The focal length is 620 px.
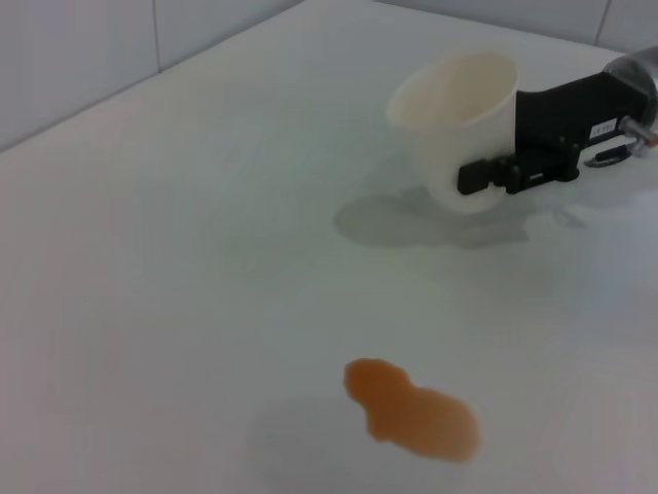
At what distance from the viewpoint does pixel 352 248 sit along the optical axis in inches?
16.68

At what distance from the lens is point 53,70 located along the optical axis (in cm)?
50.5

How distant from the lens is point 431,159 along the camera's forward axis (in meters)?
0.388

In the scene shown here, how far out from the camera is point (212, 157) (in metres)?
0.504

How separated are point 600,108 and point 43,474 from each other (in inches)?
14.31

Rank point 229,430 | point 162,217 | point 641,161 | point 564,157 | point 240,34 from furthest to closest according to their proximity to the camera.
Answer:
1. point 240,34
2. point 641,161
3. point 162,217
4. point 564,157
5. point 229,430

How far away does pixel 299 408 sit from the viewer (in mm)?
315

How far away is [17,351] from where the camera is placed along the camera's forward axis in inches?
12.94

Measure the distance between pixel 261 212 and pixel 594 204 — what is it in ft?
0.861

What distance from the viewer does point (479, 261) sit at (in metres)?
0.424

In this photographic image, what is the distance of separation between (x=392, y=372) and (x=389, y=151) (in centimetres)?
25.0

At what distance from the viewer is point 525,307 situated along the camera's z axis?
39.1 centimetres

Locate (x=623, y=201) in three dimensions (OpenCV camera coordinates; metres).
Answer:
(0.240, -0.039, 0.504)

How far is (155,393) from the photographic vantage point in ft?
1.033

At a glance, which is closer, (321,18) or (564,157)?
(564,157)

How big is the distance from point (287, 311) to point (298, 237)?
75 millimetres

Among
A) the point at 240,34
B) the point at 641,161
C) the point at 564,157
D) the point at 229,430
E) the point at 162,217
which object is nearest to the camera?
the point at 229,430

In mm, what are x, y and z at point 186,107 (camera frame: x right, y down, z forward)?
(-123, -129, 572)

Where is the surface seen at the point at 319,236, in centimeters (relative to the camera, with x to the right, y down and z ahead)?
(-0.2, -0.9, 43.2)

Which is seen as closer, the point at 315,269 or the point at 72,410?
the point at 72,410

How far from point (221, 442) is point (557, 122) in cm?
26.8

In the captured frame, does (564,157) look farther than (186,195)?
No

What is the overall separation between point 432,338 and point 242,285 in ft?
0.389
